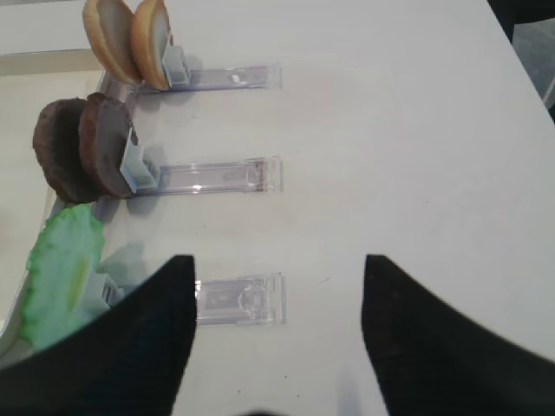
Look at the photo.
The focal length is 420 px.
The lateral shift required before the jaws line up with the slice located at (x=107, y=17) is 15 cm to the left.
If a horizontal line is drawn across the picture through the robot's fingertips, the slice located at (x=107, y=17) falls above it.
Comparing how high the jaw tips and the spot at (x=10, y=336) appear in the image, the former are higher.
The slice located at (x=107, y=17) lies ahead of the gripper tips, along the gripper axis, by 31 cm.
